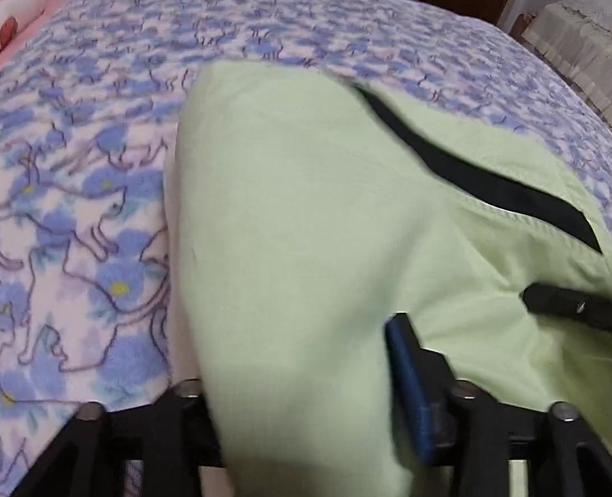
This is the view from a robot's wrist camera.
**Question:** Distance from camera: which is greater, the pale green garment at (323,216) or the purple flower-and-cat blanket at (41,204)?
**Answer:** The purple flower-and-cat blanket

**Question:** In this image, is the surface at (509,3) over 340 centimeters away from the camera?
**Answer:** No

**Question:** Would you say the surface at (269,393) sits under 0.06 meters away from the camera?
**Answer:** No

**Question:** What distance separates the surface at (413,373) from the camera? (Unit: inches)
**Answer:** 3.3 inches

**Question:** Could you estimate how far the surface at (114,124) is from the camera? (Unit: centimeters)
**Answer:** 31.9 centimeters

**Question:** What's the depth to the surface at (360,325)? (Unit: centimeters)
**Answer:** 10.4 centimeters

